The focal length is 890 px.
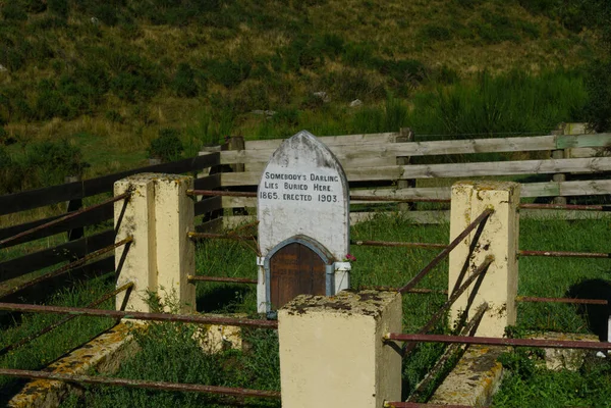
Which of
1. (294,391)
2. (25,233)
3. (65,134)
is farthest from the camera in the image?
(65,134)

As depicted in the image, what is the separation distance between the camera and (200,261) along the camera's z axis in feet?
30.3

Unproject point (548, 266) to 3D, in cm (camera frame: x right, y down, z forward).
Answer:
(238, 61, 874)

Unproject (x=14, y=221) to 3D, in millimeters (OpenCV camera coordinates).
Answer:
(-4288, 263, 13133)

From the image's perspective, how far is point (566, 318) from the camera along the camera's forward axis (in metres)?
6.84

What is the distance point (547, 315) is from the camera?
7.02 metres

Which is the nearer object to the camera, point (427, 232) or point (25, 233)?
point (25, 233)

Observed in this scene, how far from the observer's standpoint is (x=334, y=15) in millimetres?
38812

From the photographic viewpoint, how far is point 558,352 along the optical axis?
20.1 feet

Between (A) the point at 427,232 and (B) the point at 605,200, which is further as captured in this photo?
(B) the point at 605,200

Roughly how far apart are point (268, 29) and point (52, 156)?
19.1m

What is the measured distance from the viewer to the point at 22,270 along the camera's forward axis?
834 cm

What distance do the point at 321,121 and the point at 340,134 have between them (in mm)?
3540

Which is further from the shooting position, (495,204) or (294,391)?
(495,204)

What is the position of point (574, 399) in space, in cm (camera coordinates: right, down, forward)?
(169, 122, 559)

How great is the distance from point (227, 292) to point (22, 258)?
1.94 meters

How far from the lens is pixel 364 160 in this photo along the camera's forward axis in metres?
12.5

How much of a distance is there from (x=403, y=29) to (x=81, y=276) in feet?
101

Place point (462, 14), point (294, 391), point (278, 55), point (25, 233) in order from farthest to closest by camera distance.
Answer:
1. point (462, 14)
2. point (278, 55)
3. point (25, 233)
4. point (294, 391)

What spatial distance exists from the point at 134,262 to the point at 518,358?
296cm

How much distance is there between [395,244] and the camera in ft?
22.4

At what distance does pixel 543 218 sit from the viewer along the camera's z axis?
37.0ft

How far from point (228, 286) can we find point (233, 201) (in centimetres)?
376
